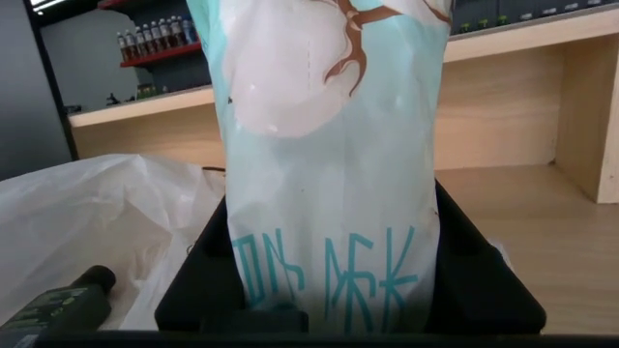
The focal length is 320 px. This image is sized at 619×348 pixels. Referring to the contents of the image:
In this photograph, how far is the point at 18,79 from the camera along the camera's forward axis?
1.669 feet

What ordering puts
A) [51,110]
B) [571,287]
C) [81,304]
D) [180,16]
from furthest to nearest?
[180,16] > [51,110] > [81,304] > [571,287]

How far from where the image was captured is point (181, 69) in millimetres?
1985

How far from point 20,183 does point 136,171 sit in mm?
86

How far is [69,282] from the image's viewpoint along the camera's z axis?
1.081 ft

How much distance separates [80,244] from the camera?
328mm

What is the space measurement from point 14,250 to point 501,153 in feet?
1.745

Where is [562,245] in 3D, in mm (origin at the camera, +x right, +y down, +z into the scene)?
(198, 54, 245)

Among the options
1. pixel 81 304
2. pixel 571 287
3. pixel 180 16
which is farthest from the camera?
pixel 180 16

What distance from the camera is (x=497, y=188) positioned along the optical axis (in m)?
0.342

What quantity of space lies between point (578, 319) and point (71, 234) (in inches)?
16.85

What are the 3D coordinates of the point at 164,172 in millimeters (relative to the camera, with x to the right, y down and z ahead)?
(-135, -3, 301)

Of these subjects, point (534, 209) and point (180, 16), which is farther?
point (180, 16)

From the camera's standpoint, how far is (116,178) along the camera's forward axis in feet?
0.971

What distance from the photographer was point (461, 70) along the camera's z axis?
366 millimetres

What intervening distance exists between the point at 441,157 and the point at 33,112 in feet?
2.078

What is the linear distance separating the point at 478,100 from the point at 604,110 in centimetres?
11.2

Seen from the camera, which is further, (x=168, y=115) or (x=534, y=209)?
(x=168, y=115)

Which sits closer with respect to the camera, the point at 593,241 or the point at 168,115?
the point at 593,241

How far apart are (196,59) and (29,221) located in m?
1.842

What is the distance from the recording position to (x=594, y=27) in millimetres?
273

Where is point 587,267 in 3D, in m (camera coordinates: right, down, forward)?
(0.196, 0.064, 0.221)

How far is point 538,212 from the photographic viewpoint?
291 millimetres
